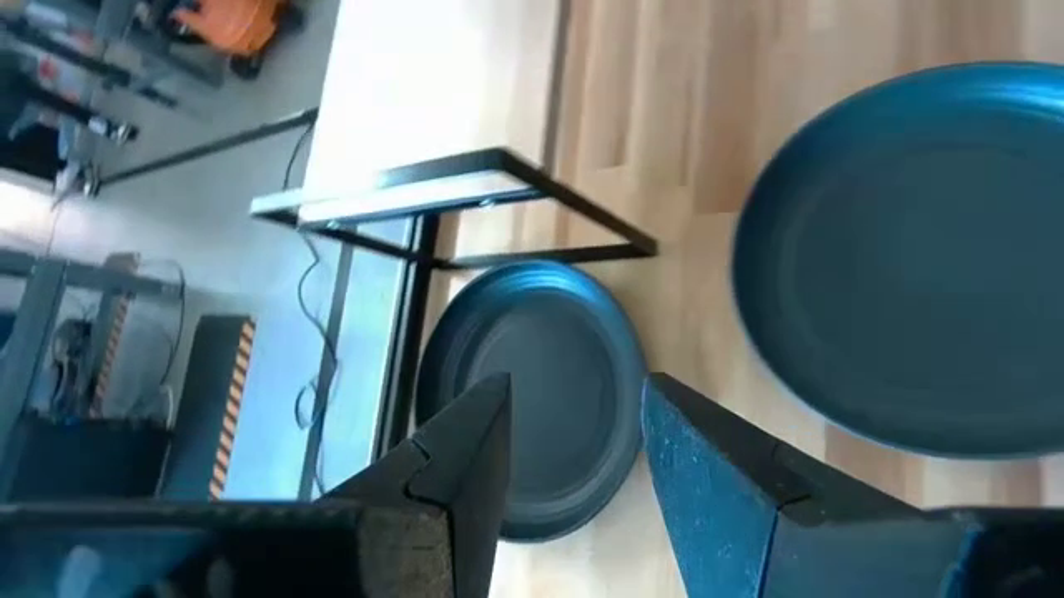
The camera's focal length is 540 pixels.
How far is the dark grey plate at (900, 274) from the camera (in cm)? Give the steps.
Physical span: about 19.3 cm
Edge pixels: (898, 78), (898, 446)
Span in pixels = 446 - 78 = 368 px
Depth = focal length * physical span / span in pixels = 540 * 19.3 / 368 = 28.3 cm
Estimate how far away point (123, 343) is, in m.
2.93
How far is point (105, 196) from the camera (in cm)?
364.0
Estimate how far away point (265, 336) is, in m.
2.18
